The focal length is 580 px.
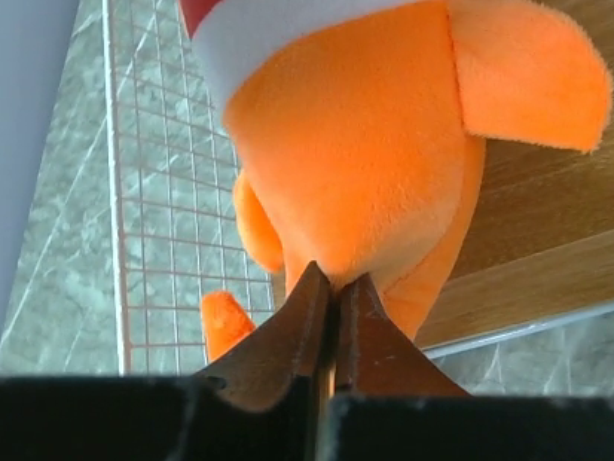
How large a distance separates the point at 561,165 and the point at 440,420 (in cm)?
16.6

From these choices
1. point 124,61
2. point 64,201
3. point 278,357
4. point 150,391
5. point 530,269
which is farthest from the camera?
point 64,201

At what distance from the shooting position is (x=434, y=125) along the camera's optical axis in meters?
0.129

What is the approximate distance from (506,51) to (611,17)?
0.246 ft

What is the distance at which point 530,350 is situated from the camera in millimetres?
190

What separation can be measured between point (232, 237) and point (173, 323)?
2.41 inches

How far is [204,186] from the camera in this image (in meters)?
0.315

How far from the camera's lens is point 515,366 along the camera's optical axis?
0.193 meters

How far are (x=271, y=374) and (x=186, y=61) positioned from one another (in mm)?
290

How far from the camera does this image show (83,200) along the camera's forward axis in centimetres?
39.3

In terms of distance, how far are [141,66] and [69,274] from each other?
142 mm

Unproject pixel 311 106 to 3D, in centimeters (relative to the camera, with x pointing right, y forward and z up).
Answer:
(0.1, 13.4, 2.9)

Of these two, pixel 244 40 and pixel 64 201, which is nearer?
pixel 244 40

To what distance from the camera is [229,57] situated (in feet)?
0.456

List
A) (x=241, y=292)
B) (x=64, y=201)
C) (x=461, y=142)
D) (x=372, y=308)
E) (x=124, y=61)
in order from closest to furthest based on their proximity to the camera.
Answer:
(x=372, y=308) → (x=461, y=142) → (x=241, y=292) → (x=124, y=61) → (x=64, y=201)

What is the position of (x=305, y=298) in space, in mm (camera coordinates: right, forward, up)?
(0, 117, -13)

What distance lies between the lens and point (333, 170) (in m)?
0.133

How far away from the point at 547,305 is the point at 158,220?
22.6 centimetres

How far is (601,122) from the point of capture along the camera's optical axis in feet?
0.406

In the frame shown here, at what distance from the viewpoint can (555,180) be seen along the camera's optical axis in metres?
0.178

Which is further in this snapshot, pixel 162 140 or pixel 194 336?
pixel 162 140

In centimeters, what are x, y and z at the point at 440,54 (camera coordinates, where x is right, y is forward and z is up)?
(3.0, 12.9, 4.0)

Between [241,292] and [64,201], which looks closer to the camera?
[241,292]
